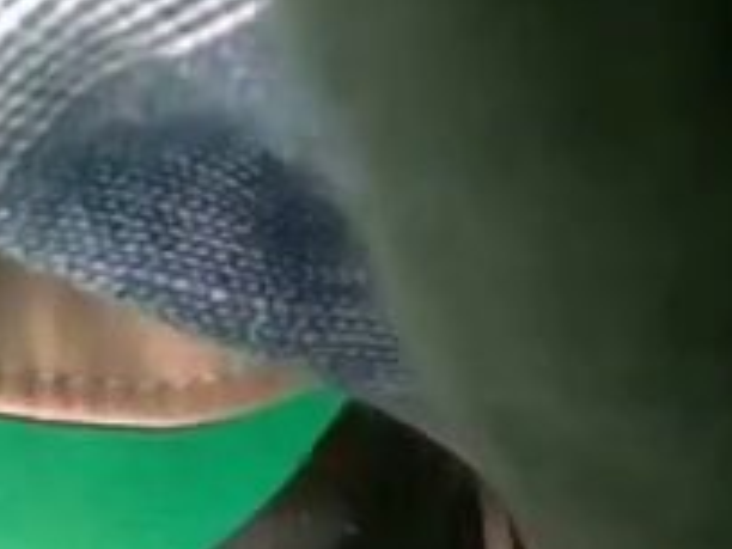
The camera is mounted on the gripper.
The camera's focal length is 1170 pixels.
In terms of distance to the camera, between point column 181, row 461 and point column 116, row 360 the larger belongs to point column 181, row 461.
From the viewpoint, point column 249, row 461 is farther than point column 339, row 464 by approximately 12.9 centimetres.
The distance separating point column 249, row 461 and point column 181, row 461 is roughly 1.2 centimetres.
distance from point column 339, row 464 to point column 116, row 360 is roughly 5.0 centimetres
